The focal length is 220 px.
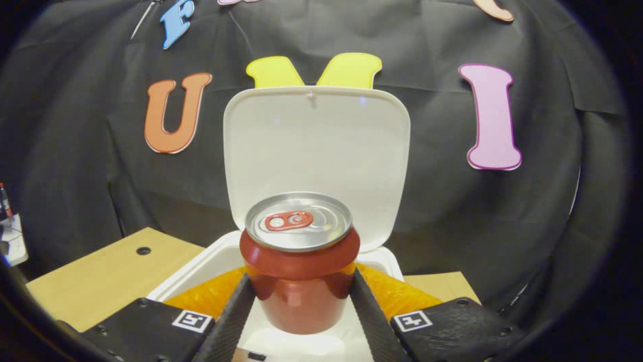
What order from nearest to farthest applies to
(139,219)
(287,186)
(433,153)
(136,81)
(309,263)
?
(309,263) < (287,186) < (433,153) < (136,81) < (139,219)

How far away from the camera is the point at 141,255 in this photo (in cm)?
49.3

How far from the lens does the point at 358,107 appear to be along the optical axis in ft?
0.638

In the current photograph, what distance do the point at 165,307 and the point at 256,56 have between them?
65.2 cm

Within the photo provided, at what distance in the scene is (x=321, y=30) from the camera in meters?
0.459

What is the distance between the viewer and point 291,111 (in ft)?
0.664

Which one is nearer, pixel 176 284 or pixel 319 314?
pixel 319 314

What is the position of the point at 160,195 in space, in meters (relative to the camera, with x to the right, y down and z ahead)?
(-0.585, 0.069, 0.633)

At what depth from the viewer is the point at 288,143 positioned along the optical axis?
213mm

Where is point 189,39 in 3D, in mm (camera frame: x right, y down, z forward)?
(-479, -596, 522)

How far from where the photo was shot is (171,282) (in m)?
0.142

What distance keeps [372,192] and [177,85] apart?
753mm

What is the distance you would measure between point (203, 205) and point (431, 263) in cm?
72.2

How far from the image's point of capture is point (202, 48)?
20.64 inches

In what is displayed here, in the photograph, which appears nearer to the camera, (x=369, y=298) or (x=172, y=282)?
(x=369, y=298)

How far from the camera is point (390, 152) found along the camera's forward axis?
8.01 inches

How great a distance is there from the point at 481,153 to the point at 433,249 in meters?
0.314

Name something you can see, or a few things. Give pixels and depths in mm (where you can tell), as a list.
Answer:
- white square lid (317,152): 213 mm
- bin (275,354)
